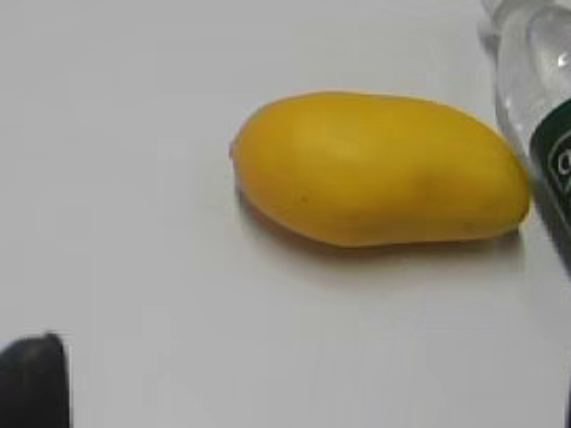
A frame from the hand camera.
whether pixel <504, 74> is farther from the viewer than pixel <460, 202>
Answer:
Yes.
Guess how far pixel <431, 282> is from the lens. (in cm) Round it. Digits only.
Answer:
42
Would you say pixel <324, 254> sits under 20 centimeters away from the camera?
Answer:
No.
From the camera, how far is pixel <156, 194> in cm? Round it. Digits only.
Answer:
44
